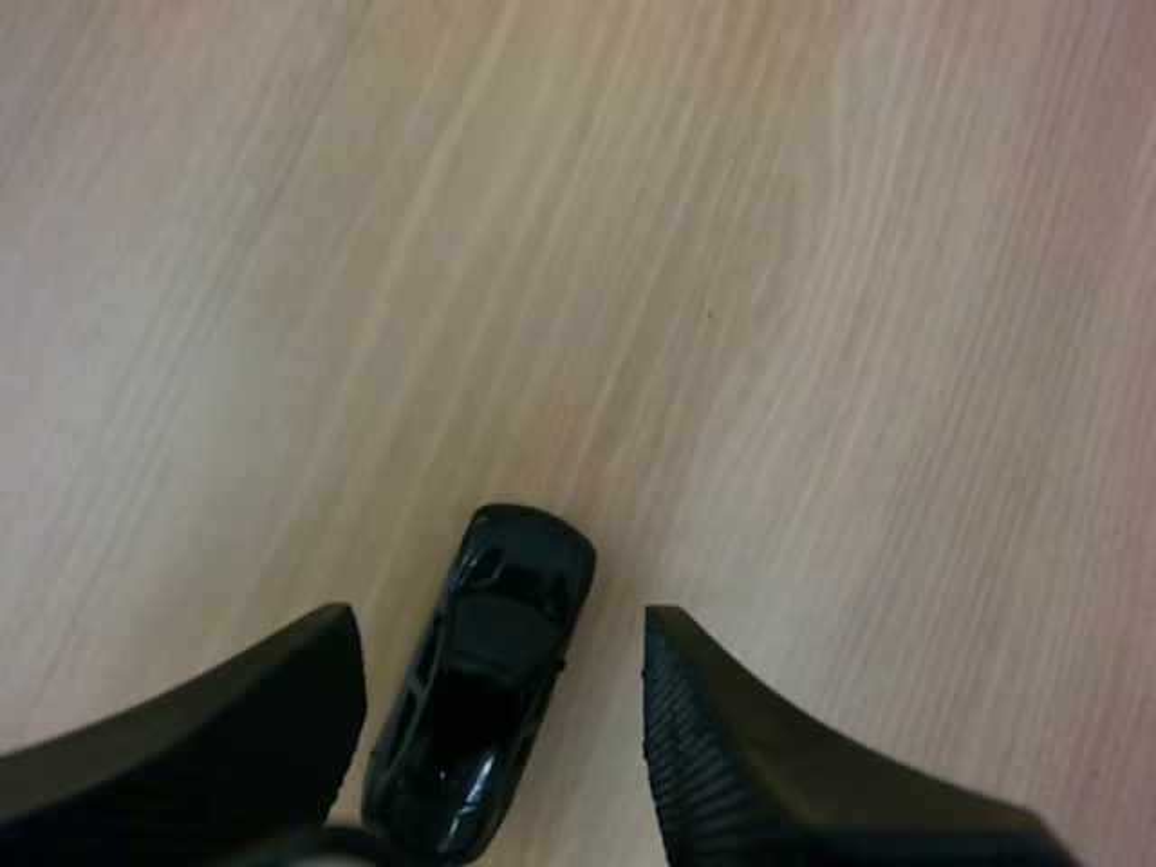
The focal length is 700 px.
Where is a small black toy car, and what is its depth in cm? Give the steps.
Pixel: (486, 696)
Edges: (413, 658), (545, 714)
Size in the image = √((545 - 413)² + (714 - 658)²) = 143 px
Actual size ≈ 2.7 cm
Depth = focal length · actual size / size in the image = 700 · 2.7 / 143 = 13.2 cm
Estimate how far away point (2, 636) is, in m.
0.138
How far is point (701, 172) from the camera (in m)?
0.161
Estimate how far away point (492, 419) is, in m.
0.152
